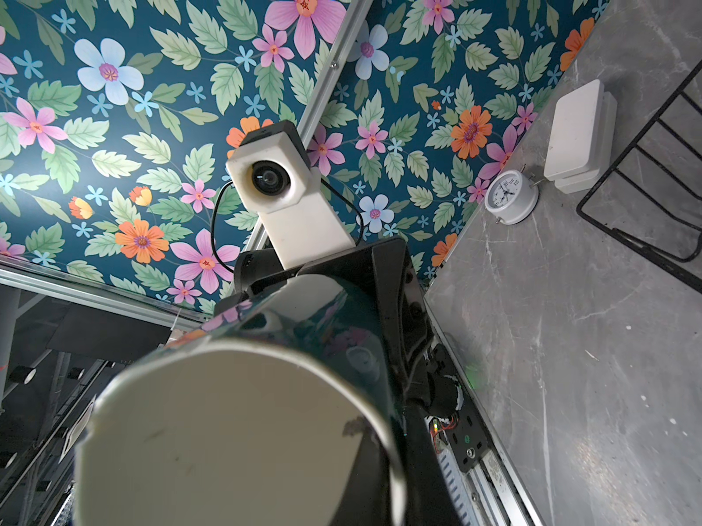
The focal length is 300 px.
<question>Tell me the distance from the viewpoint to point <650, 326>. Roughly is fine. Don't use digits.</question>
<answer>twenty-eight centimetres</answer>
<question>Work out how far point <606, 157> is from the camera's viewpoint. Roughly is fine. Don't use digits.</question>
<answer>thirty-seven centimetres</answer>
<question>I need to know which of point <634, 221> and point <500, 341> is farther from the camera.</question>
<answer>point <500, 341></answer>
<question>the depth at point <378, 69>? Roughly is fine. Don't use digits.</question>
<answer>fifty-five centimetres</answer>
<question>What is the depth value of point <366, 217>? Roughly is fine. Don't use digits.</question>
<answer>sixty-nine centimetres</answer>
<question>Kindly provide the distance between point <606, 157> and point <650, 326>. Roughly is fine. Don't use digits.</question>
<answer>twenty-three centimetres</answer>
